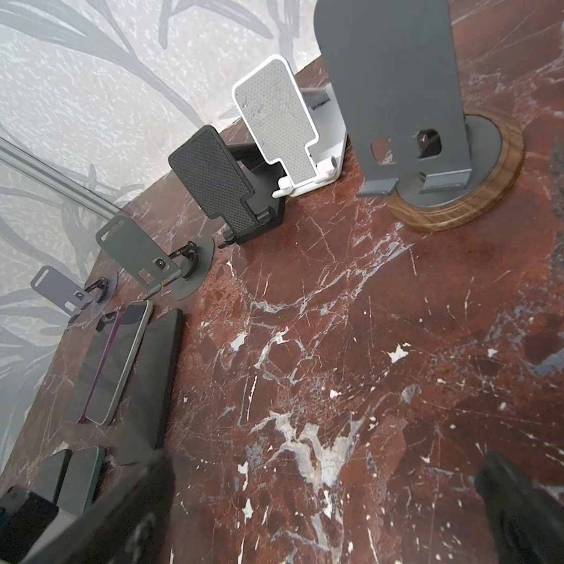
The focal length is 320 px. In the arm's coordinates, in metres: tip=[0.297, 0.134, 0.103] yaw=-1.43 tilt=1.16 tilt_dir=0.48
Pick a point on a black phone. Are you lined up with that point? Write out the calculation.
Black phone: pixel (160, 351)
Where the gripper would land if lowered vertically: (432, 479)
Offset right in the picture ≈ -0.280 m
Offset up in the picture ≈ 0.126 m
Picture right, in the arm's axes = (cos(yaw), sin(yaw)) = (cos(-1.43), sin(-1.43)) = (0.140, -0.990)
Picture up, in the arm's axes = (-sin(yaw), cos(yaw)) = (0.990, 0.140)
Move = offset right × picture right + offset up × picture up = -0.280 × (0.140, -0.990) + 0.126 × (0.990, 0.140) = (0.086, 0.295) m
Target = tip + move = (0.297, 0.134) + (0.086, 0.295) = (0.383, 0.429) m
Distance to move = √(0.086² + 0.295²) = 0.307 m
Lined up (within 0.02 m)? 0.307 ≥ 0.02, so no
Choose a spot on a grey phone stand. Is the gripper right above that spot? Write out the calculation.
Grey phone stand: pixel (122, 239)
Where the gripper would land if lowered vertically: (432, 479)
Offset right in the picture ≈ -0.261 m
Offset up in the picture ≈ 0.214 m
Picture right, in the arm's axes = (cos(yaw), sin(yaw)) = (cos(-1.43), sin(-1.43)) = (0.140, -0.990)
Picture up, in the arm's axes = (-sin(yaw), cos(yaw)) = (0.990, 0.140)
Move = offset right × picture right + offset up × picture up = -0.261 × (0.140, -0.990) + 0.214 × (0.990, 0.140) = (0.175, 0.288) m
Target = tip + move = (0.297, 0.134) + (0.175, 0.288) = (0.472, 0.422) m
Distance to move = √(0.175² + 0.288²) = 0.337 m
Lined up (within 0.02 m)? 0.337 ≥ 0.02, so no
